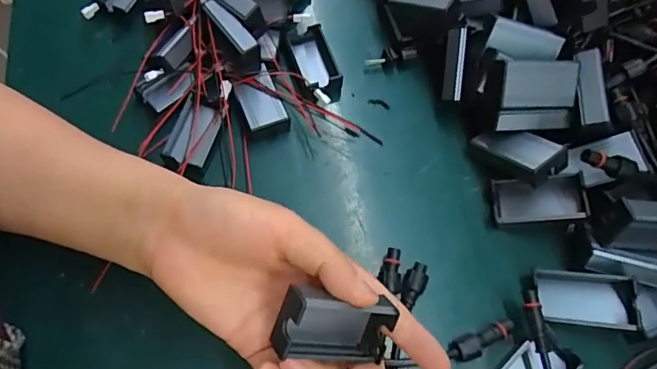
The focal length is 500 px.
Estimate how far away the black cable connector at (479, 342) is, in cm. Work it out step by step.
Edge pixels: (447, 355), (514, 329)
Actual size ≈ 4.1 cm
Size in the image = √((514 - 447)² + (355 - 329)²) = 72 px
Distance = focal length × actual size / size in the image = 500 × 4.1 / 72 = 28.5 cm
